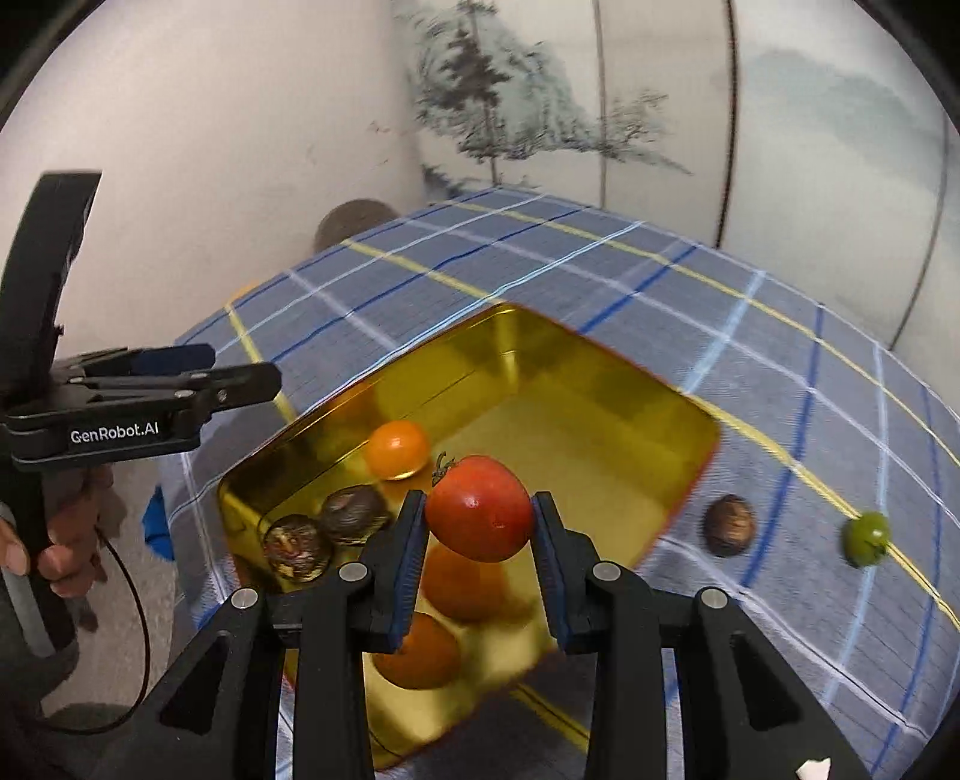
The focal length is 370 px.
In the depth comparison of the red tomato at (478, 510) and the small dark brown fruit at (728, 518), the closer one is the red tomato.
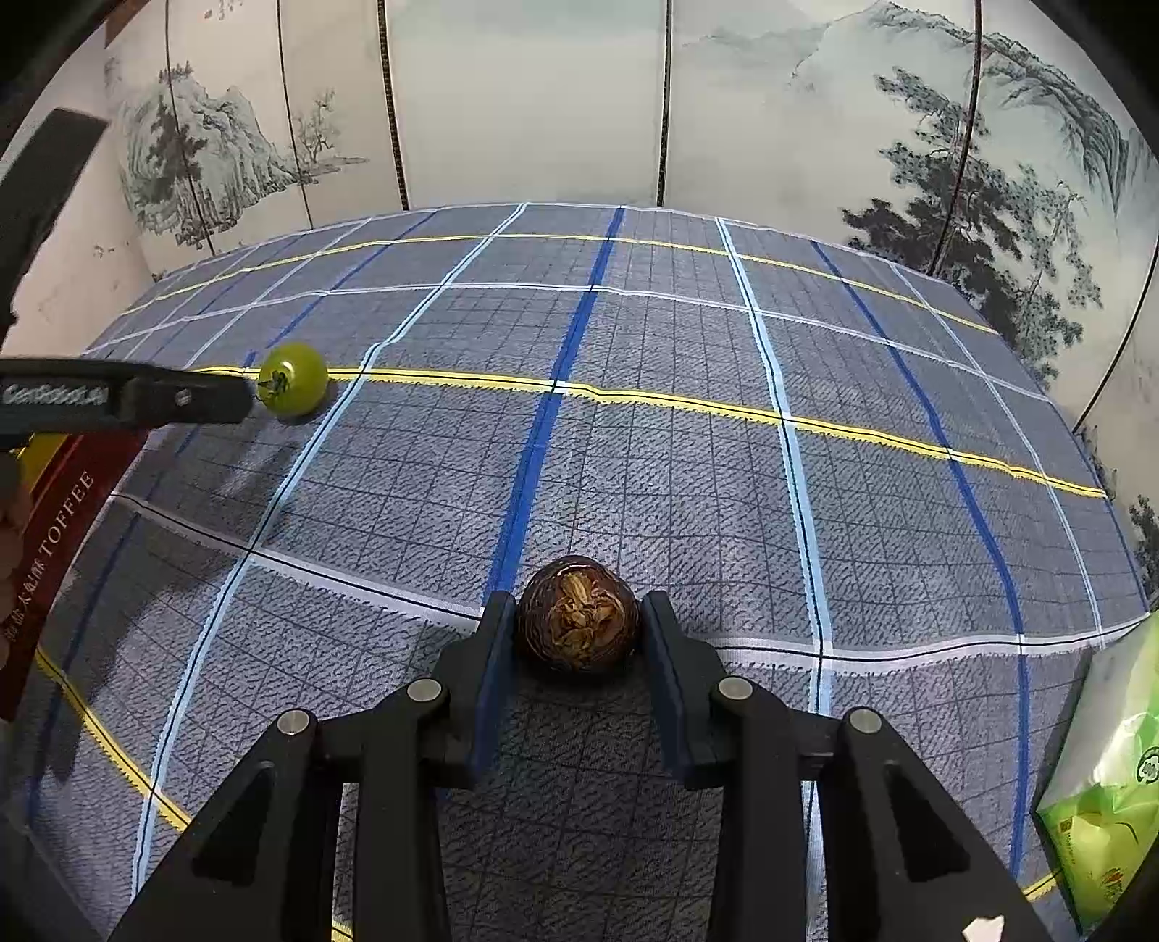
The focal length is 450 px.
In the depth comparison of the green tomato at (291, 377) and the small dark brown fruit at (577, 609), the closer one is the small dark brown fruit.
